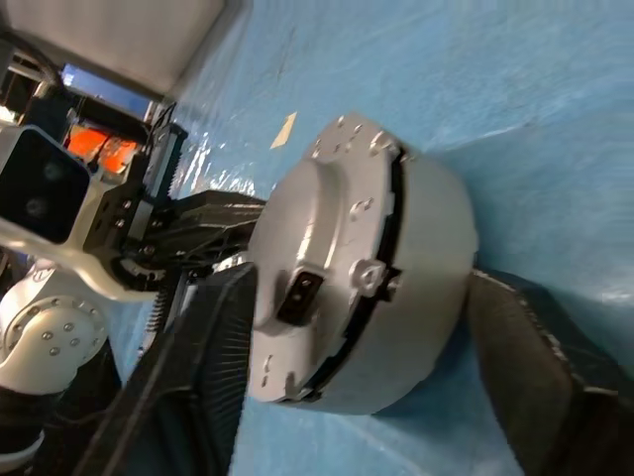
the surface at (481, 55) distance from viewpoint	14.5cm.
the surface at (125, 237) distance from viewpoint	17.3cm.
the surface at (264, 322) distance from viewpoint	10.8cm.
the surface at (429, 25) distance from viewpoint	17.6cm.
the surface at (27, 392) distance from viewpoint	25.0cm.
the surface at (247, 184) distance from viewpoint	32.0cm.
